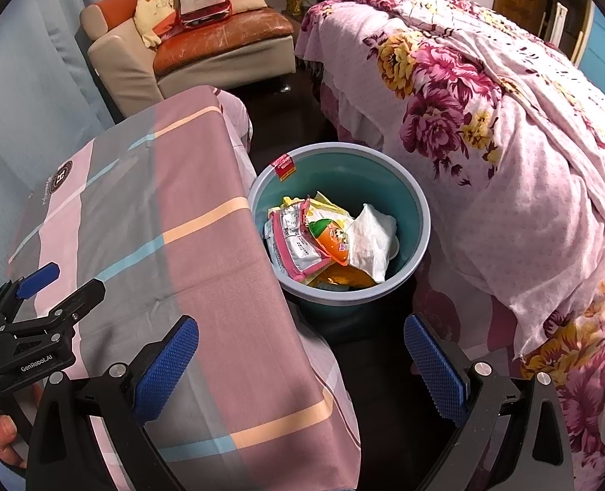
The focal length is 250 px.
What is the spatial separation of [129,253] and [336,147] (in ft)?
1.030

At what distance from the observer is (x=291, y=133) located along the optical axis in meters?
1.059

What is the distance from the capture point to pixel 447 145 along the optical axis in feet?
0.932

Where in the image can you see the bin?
(340, 269)

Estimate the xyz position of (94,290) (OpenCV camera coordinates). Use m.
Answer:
(-0.155, 0.033, 0.139)

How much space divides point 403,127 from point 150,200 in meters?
0.374

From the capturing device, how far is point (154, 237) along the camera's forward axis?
24.6cm

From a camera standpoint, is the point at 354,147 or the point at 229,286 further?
the point at 354,147

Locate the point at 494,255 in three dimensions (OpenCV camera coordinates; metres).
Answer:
(0.226, 0.012, 0.235)

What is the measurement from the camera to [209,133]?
0.313 metres

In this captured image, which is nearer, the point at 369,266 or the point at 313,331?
the point at 369,266

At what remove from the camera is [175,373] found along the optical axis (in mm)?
83

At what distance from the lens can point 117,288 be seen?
8.79 inches

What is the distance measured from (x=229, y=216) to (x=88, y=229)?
23.2cm

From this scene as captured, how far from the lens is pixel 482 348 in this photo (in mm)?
255

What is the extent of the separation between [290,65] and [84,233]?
3.727 feet

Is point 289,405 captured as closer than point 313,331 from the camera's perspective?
Yes

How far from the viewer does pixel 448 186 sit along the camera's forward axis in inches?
12.07
